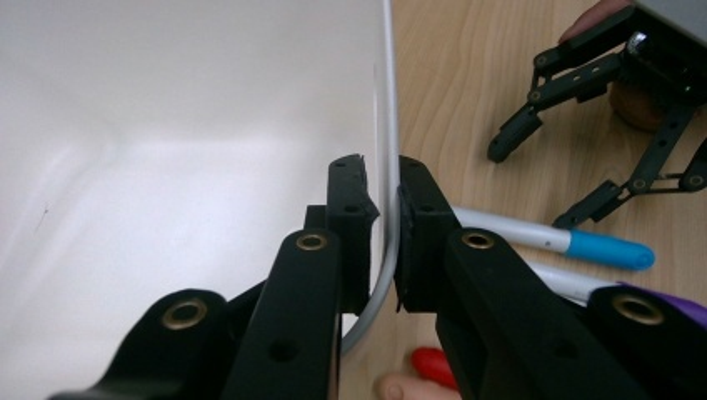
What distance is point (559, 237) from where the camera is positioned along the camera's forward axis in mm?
212

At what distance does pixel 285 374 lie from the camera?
0.157ft

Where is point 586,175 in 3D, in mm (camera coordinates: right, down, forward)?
(162, -17, 250)

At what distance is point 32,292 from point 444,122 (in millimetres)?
295

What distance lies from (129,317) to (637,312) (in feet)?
0.777

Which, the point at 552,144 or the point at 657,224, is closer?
the point at 657,224

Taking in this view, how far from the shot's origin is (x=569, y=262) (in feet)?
0.724

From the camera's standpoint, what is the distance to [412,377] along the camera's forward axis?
0.603 ft

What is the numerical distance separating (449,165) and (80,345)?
0.254 meters

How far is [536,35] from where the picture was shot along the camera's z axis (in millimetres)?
320

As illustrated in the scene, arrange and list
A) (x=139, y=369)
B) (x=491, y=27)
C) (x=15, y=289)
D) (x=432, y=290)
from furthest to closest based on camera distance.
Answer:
(x=491, y=27) → (x=15, y=289) → (x=432, y=290) → (x=139, y=369)

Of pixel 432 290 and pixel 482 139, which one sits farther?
pixel 482 139

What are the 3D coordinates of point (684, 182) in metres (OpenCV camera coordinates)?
(0.169, -0.009, 0.183)

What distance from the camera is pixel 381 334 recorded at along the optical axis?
0.207 metres

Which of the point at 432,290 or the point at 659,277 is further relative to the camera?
the point at 659,277

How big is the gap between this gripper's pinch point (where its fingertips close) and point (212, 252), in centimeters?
15.0

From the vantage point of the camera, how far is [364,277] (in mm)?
86

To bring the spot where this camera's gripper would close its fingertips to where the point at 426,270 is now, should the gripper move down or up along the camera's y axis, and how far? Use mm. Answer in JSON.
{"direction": "down", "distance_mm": 21}

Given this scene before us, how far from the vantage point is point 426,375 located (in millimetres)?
185

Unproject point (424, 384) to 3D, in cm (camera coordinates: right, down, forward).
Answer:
(3.5, 9.2, 18.0)

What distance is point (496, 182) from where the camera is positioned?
0.822 feet

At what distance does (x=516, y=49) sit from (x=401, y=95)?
0.115 m

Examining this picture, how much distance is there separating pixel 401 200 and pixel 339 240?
0.024m

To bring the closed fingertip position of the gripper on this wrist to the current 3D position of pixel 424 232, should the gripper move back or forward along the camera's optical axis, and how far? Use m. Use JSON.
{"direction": "back", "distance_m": 0.025}

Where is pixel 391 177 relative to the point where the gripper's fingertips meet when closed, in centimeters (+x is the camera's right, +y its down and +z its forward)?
(0.6, -0.2, -0.8)

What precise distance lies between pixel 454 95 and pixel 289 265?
0.258m

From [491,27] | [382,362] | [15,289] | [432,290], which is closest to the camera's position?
[432,290]
